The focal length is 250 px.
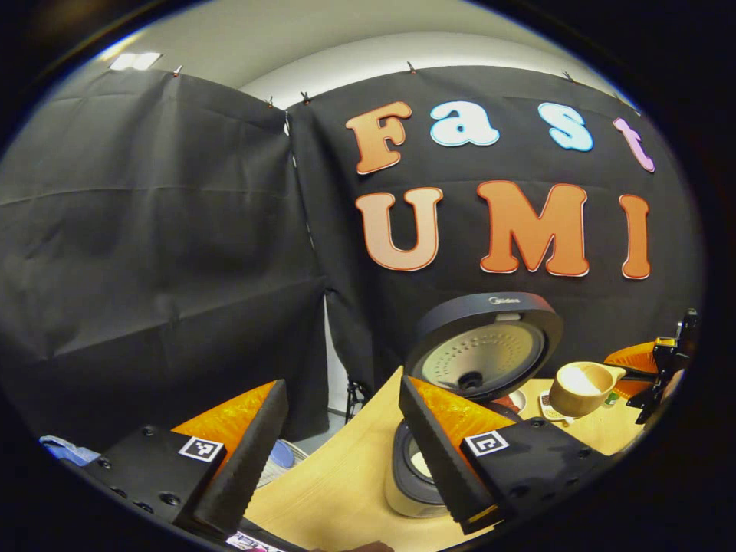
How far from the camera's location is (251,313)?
2.307 ft

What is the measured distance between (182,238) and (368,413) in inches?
29.81

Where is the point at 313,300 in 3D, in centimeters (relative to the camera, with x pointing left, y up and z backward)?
(23.3, -12.3, -103.5)

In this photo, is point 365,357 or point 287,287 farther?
point 365,357

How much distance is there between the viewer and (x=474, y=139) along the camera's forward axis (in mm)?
654

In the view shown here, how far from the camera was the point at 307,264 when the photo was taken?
3.347ft

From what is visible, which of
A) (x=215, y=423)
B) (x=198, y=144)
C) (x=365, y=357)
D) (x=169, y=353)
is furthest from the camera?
(x=365, y=357)

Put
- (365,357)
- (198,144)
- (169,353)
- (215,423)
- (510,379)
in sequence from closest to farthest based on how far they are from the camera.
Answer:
(215,423) < (510,379) < (169,353) < (198,144) < (365,357)

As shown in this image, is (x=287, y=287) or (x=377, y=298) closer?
(x=287, y=287)

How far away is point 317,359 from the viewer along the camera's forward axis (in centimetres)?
110.7

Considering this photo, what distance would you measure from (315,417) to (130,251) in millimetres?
1311

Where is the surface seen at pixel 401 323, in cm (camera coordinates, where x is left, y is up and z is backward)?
(-13.5, -21.0, -94.8)

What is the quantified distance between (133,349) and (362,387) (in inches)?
46.02

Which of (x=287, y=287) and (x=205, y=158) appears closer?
(x=205, y=158)

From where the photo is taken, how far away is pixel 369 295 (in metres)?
1.05

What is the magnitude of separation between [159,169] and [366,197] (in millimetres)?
735

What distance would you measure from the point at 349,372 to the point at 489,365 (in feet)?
3.40

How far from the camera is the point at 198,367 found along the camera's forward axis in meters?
0.51

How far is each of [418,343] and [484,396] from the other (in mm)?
199

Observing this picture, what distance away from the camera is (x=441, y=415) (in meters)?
0.10

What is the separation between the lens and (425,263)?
32.80 inches

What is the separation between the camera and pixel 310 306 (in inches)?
39.69

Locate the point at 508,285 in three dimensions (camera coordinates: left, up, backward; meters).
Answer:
(-0.450, -0.031, -0.687)
